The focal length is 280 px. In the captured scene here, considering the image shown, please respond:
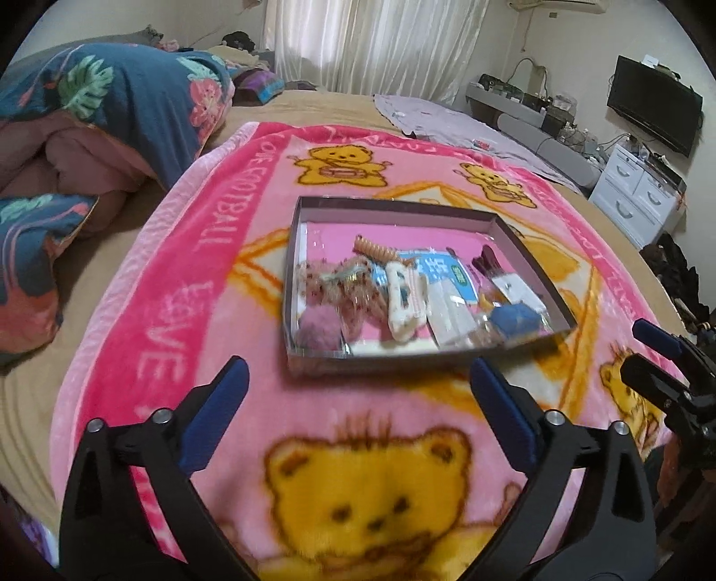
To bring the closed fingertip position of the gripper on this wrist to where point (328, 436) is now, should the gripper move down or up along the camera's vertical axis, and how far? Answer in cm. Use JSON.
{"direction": "down", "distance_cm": 7.3}

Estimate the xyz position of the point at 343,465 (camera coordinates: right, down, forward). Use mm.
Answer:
(-9, 124, 160)

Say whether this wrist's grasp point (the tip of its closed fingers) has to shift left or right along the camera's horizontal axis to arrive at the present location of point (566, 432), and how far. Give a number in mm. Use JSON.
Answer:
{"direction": "right", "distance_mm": 61}

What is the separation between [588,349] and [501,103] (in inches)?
102.72

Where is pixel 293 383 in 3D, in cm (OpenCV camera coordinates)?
(-5.0, 7.7, 20.3)

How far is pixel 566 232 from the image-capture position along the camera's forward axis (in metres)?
0.48

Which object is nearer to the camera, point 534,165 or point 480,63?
point 534,165

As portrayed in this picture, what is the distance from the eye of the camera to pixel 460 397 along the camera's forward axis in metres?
0.21

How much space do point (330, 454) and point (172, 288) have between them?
0.23 metres

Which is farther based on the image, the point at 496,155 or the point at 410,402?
the point at 496,155

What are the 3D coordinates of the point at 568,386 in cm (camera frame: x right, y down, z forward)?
(23.1, 11.1, 21.9)

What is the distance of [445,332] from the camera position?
24.2 cm

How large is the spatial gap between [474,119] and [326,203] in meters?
1.60

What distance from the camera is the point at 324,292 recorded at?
24.2 cm

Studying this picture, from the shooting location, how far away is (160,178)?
32.1 cm

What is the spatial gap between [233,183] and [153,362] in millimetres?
329

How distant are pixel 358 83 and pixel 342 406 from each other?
9.150ft

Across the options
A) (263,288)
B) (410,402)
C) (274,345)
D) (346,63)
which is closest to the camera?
(410,402)

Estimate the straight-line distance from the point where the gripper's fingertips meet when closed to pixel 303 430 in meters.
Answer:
0.09

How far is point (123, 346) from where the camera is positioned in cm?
18.8

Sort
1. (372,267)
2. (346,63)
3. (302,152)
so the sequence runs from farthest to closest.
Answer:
1. (346,63)
2. (302,152)
3. (372,267)

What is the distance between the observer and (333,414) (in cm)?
18.7

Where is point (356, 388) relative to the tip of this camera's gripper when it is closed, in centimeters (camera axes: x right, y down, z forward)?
(0.0, 4.6, 7.5)

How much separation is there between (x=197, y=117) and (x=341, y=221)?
331mm

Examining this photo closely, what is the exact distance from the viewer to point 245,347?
22.0 cm

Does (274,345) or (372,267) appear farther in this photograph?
(372,267)

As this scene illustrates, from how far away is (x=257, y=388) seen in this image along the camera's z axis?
0.20m
